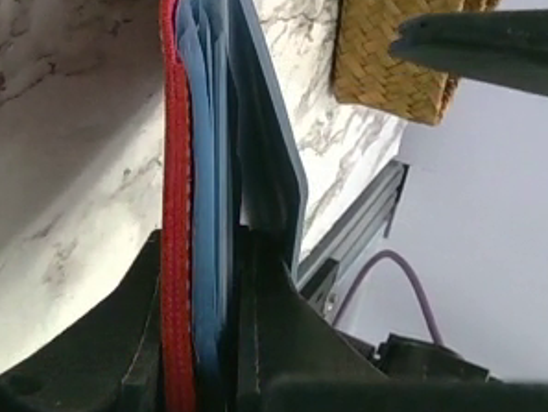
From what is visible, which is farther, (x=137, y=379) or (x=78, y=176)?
(x=78, y=176)

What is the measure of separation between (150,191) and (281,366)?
182 mm

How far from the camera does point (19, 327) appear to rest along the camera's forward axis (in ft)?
0.692

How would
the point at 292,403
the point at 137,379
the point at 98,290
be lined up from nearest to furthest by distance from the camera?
the point at 292,403
the point at 137,379
the point at 98,290

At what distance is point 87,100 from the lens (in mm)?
198

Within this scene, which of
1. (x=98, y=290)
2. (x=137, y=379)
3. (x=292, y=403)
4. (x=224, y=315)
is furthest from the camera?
(x=98, y=290)

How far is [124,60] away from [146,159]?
0.151 feet

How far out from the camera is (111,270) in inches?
9.90

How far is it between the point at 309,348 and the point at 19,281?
13.8 centimetres

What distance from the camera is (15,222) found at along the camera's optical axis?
0.623 feet

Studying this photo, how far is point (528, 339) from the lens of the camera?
0.799 m

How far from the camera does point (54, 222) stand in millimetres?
207

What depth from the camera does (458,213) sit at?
2.553ft

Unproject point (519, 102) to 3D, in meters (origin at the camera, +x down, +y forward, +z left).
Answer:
(-0.102, 0.708, -0.239)

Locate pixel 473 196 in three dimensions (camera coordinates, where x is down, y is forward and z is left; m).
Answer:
(-0.011, 0.764, -0.208)

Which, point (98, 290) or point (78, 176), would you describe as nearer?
point (78, 176)

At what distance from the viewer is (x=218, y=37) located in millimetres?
121

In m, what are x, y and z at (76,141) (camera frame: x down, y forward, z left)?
(-0.018, 0.201, 0.056)

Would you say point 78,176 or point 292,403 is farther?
point 78,176

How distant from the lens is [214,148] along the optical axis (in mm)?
110

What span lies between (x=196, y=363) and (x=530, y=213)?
707 millimetres

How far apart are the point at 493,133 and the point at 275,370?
692mm

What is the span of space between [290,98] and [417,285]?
1.662 ft
